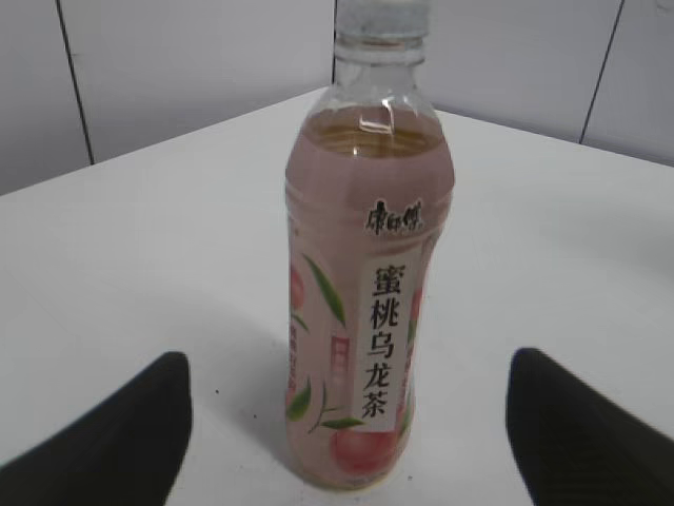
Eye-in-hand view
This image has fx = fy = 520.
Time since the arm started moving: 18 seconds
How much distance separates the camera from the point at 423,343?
32.6 centimetres
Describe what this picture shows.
A clear drink bottle with a pink label, Chinese writing and peach pictures stands on a white surface, with two dark gripper fingers at the lower edges.
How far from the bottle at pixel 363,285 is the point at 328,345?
3.2 centimetres
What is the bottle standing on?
The bottle is standing on a plain white surface.
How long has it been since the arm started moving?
It has been 18 seconds since the arm started moving.
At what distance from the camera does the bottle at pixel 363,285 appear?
19.0 centimetres
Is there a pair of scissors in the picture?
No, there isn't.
